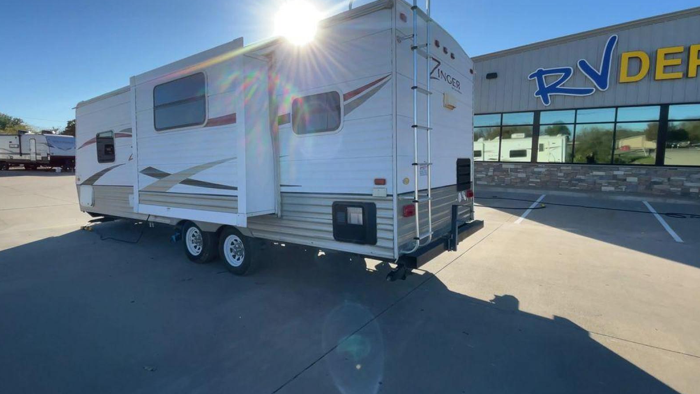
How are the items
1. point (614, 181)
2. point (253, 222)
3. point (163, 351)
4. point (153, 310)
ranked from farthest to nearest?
point (614, 181) → point (253, 222) → point (153, 310) → point (163, 351)

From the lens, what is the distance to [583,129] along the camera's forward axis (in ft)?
48.8

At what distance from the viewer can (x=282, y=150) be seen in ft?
15.6

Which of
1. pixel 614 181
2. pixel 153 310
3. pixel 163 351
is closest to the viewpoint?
pixel 163 351

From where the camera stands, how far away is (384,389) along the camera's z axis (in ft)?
9.59

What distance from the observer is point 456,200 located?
5.62 meters

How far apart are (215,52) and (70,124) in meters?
63.2

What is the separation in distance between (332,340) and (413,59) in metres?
3.07

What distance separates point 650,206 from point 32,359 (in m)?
15.2

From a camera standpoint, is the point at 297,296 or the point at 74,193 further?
the point at 74,193

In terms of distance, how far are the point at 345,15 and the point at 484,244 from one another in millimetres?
5114

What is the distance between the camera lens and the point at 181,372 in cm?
303

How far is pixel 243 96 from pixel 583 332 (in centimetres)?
452

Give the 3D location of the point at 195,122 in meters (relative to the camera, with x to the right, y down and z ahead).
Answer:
(-2.24, -1.07, 5.15)

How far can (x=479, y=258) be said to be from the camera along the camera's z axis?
252 inches

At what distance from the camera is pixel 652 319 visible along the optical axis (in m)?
4.23

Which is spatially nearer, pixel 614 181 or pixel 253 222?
pixel 253 222

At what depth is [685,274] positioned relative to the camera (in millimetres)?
5686

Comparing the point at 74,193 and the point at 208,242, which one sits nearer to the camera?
the point at 208,242

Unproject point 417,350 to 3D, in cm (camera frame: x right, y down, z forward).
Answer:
(60, 141, 347)

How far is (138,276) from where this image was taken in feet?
17.5

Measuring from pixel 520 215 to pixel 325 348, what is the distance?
28.7 feet

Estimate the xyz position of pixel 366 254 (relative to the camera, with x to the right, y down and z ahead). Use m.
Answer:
(0.16, 0.64, 4.14)
